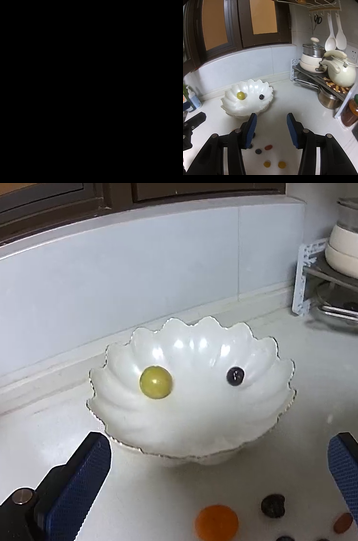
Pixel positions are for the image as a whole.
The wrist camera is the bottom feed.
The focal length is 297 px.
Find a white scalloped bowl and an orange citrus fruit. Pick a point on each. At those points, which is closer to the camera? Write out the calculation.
White scalloped bowl: pixel (191, 412), depth ≈ 41.9 cm
Orange citrus fruit: pixel (216, 523), depth ≈ 26.1 cm
Comparison: 26.1 < 41.9
Closer: orange citrus fruit
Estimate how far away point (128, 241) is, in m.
0.42
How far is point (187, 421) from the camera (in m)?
0.41
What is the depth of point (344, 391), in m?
0.46
